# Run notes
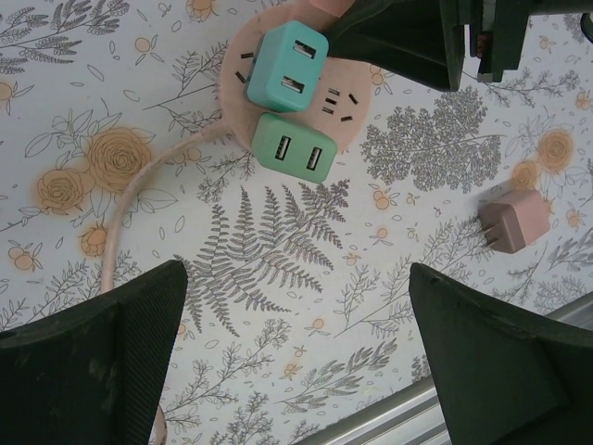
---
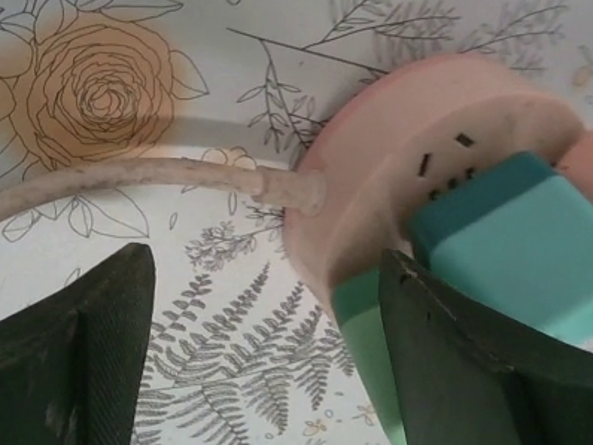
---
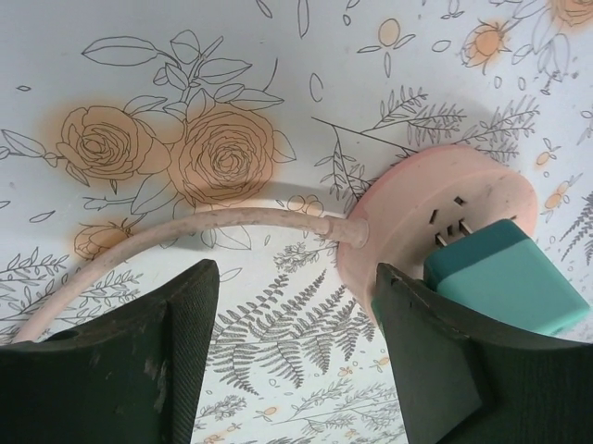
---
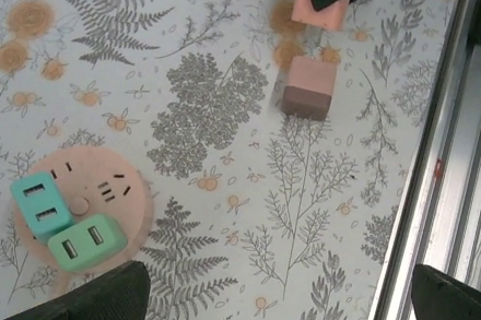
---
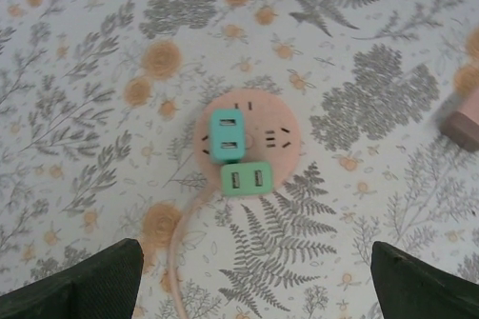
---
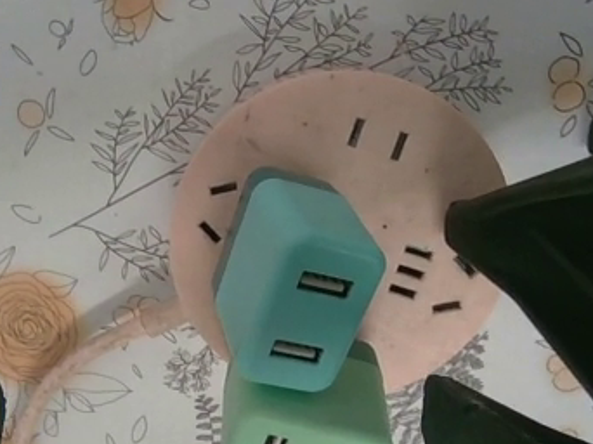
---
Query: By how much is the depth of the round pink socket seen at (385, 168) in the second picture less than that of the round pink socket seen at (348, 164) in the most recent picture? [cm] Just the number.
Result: 3.4
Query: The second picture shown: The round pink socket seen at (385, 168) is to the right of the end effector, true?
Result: Yes
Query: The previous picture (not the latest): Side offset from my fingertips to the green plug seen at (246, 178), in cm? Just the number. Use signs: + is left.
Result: +0.7
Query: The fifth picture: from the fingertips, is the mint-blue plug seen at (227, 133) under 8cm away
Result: No
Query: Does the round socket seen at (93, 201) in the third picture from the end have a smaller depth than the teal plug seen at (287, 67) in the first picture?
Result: No
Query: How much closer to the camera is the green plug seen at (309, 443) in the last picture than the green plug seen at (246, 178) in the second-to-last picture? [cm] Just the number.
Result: 12.8
